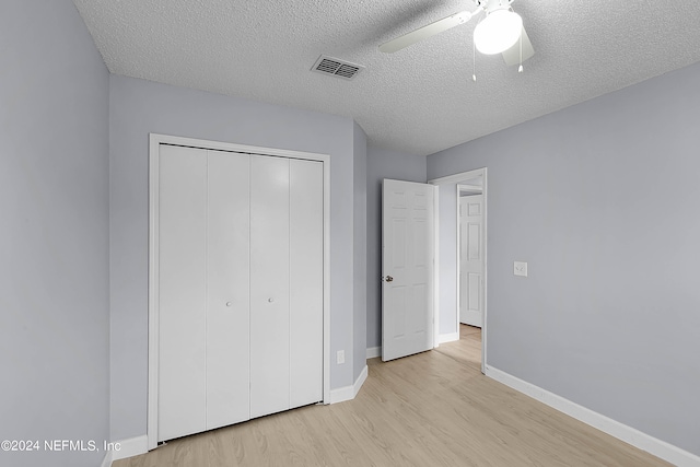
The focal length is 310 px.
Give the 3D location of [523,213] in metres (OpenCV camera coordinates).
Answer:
(1.63, -0.19, 2.93)

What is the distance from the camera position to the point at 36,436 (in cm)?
110

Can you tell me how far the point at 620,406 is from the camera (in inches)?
87.7

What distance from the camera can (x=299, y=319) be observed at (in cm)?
260

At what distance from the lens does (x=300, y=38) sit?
171 cm

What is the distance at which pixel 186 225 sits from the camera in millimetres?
2217

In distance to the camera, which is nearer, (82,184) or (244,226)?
(82,184)

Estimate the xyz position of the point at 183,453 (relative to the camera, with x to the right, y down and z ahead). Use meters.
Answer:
(-1.10, 1.46, 2.06)

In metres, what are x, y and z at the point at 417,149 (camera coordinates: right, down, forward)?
(0.83, -1.04, 3.87)

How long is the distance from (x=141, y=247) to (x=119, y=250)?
0.12 m

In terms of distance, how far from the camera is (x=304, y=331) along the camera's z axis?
2.62 m

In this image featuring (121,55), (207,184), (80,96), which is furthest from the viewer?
(207,184)

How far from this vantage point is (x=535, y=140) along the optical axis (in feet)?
9.31

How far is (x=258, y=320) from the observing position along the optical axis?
244cm

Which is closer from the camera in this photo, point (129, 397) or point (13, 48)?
point (13, 48)

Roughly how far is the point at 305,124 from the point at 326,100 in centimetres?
29

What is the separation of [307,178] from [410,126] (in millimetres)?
1192

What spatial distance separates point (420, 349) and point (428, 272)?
0.95 m

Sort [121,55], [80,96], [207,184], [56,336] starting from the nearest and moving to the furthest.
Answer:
[56,336]
[80,96]
[121,55]
[207,184]

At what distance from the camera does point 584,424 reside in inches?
93.7

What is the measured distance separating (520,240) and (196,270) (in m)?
2.82

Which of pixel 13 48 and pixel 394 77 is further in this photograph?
pixel 394 77

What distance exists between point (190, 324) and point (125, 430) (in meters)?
0.74
